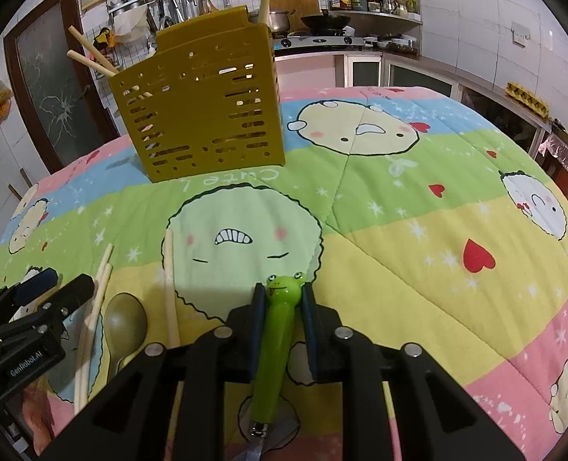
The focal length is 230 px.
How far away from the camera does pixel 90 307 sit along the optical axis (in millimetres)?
119

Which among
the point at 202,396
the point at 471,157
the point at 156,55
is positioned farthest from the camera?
the point at 471,157

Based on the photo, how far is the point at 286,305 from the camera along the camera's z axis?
0.350ft

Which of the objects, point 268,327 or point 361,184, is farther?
point 361,184

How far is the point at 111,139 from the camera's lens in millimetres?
1141

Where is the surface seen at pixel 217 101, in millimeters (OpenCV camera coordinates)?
(-55, -106, 163)

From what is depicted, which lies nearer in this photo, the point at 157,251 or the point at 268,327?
the point at 268,327

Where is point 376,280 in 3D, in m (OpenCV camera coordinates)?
(0.052, 0.028, 0.119)

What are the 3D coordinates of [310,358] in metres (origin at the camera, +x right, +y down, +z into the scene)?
(0.009, 0.043, 0.068)

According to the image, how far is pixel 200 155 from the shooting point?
0.661ft

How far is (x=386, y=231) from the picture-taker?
0.454 ft

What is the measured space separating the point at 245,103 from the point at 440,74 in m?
1.280

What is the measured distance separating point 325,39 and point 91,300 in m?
1.418

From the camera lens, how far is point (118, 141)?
12.62 inches

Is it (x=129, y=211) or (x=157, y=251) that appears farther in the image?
(x=129, y=211)

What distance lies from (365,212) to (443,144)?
15.0cm

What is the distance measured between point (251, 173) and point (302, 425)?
0.190 meters

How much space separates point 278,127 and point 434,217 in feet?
0.472

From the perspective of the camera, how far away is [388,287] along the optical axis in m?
0.115

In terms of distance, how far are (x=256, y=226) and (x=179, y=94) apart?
131 mm

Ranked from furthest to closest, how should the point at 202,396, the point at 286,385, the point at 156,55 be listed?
the point at 156,55, the point at 286,385, the point at 202,396

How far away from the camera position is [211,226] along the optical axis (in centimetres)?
16.0

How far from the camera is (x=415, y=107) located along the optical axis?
0.264 meters
